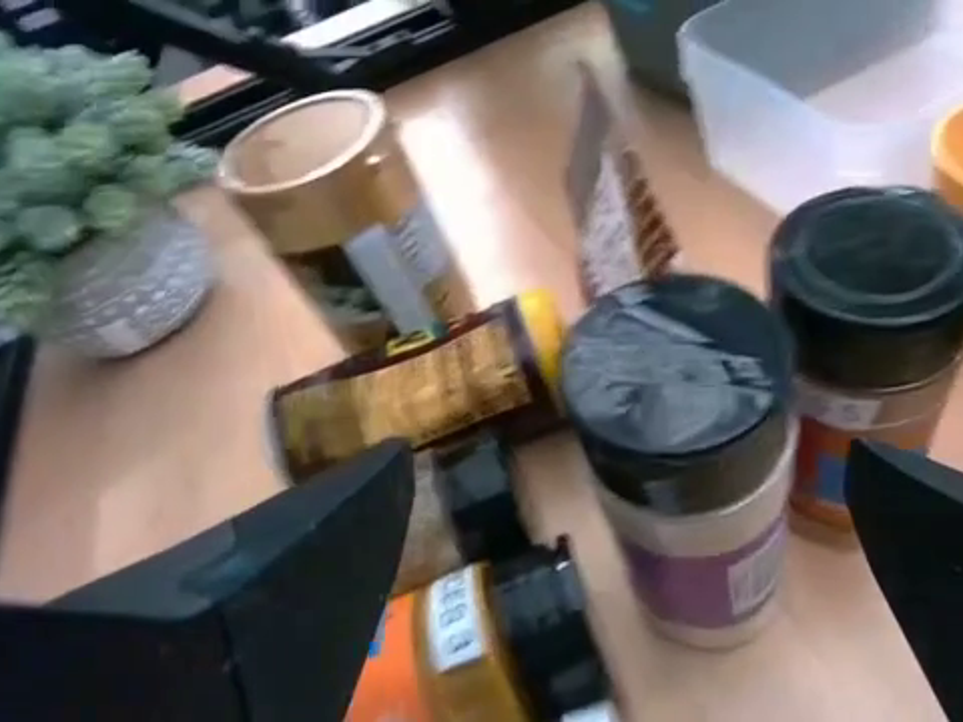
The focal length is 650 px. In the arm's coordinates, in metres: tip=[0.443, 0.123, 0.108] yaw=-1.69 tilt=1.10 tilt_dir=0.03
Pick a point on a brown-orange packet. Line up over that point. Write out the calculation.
Brown-orange packet: pixel (608, 191)
Going straight down, the gripper lands at: (653, 512)
Gap right in the picture ≈ -0.004 m
Gap up in the picture ≈ 0.098 m
Picture right, in the arm's axes = (cos(yaw), sin(yaw)) = (cos(-1.69), sin(-1.69)) = (-0.119, -0.993)
Picture up, in the arm's axes = (-sin(yaw), cos(yaw)) = (0.993, -0.119)
Move = gap right × picture right + gap up × picture up = -0.004 × (-0.119, -0.993) + 0.098 × (0.993, -0.119) = (0.098, -0.008) m
Target = tip + move = (0.443, 0.123) + (0.098, -0.008) = (0.541, 0.115) m
Distance to move = √(0.098² + (-0.008)²) = 0.098 m
Lined up to begin with (within 0.02 m)? 0.098 ≥ 0.02, so no
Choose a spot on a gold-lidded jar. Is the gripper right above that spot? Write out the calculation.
Gold-lidded jar: pixel (330, 171)
Going straight down, the gripper lands at: (653, 512)
Gap right in the picture ≈ -0.086 m
Gap up in the picture ≈ 0.116 m
Picture right, in the arm's axes = (cos(yaw), sin(yaw)) = (cos(-1.69), sin(-1.69)) = (-0.119, -0.993)
Picture up, in the arm's axes = (-sin(yaw), cos(yaw)) = (0.993, -0.119)
Move = gap right × picture right + gap up × picture up = -0.086 × (-0.119, -0.993) + 0.116 × (0.993, -0.119) = (0.125, 0.072) m
Target = tip + move = (0.443, 0.123) + (0.125, 0.072) = (0.568, 0.195) m
Distance to move = √(0.125² + 0.072²) = 0.144 m
Lined up (within 0.02 m)? 0.144 ≥ 0.02, so no
